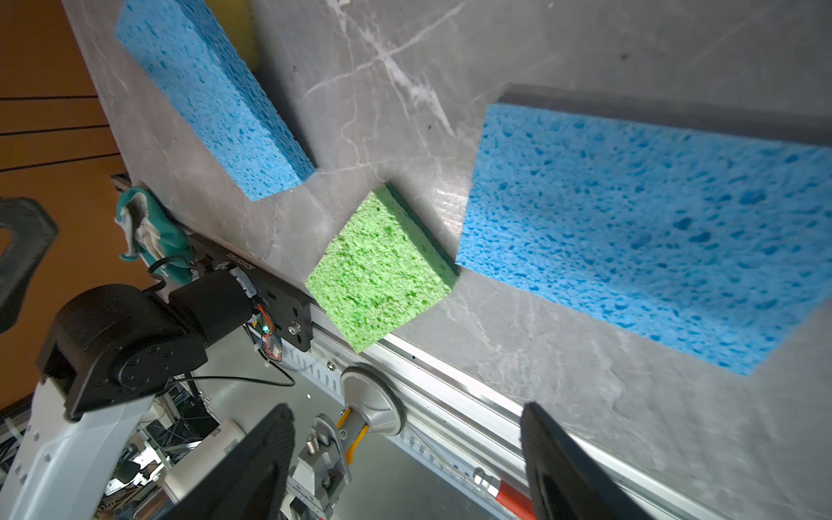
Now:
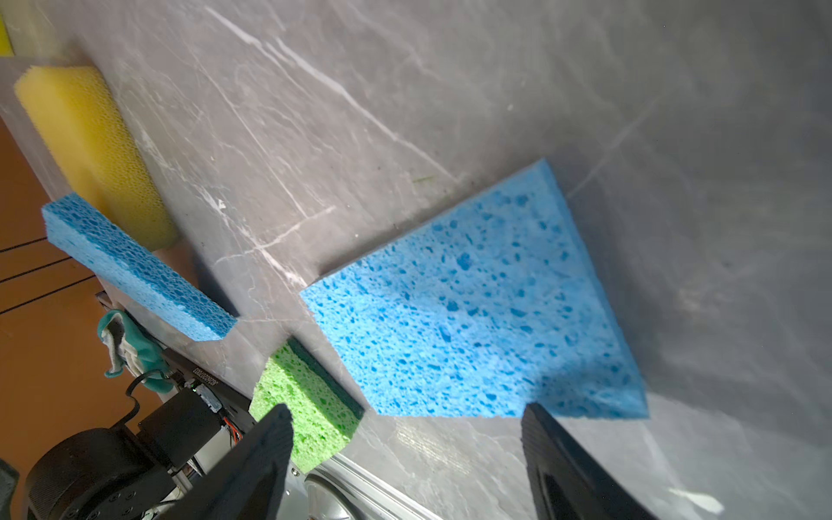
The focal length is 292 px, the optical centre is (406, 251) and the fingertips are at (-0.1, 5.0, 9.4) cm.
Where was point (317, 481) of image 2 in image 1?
[360, 371]
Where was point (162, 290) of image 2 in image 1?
[250, 105]
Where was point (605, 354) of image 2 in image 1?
out of view
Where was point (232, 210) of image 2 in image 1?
[358, 5]
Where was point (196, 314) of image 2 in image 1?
[280, 146]
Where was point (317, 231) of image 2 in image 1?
[484, 12]
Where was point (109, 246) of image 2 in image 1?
[202, 30]
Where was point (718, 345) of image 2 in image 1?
out of view
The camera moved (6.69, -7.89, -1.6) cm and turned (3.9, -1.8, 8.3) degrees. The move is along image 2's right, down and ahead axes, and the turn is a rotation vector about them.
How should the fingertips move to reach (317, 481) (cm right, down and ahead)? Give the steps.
Match in image 1: (360, 371)
Lens distortion: small, but non-square pixels can throw off triangulation
Estimated depth ≈ 27.6 cm
Right of the camera ≈ -8.4 cm
Down from the camera ≈ 20.3 cm
Offset = (right, down, depth) − fingertips = (-8.4, 20.3, 27.6) − (-0.1, 5.0, 9.4) = (-8.3, 15.3, 18.2) cm
Between the fingers? no
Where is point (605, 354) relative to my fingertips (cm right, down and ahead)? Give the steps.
Match in image 1: out of view, so can't triangulate
Estimated depth ≈ 8.1 cm
Right of the camera ≈ 5.6 cm
Down from the camera ≈ 2.7 cm
Offset = (right, down, depth) − fingertips = (5.6, 2.7, 8.1) − (-0.1, 5.0, 9.4) = (5.7, -2.3, -1.3) cm
Between the fingers? no
